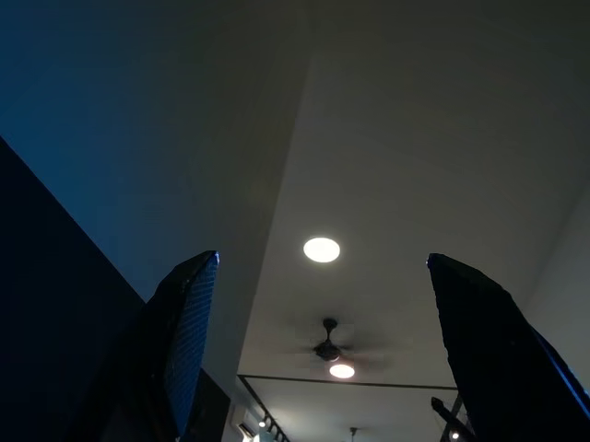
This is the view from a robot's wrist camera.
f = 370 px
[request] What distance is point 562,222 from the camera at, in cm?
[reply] 86.7 cm
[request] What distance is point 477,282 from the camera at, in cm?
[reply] 8.6 cm
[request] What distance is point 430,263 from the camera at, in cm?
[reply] 10.7 cm
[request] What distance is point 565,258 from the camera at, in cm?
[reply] 89.3 cm
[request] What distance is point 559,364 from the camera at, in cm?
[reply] 6.3 cm
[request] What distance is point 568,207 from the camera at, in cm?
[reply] 84.6 cm
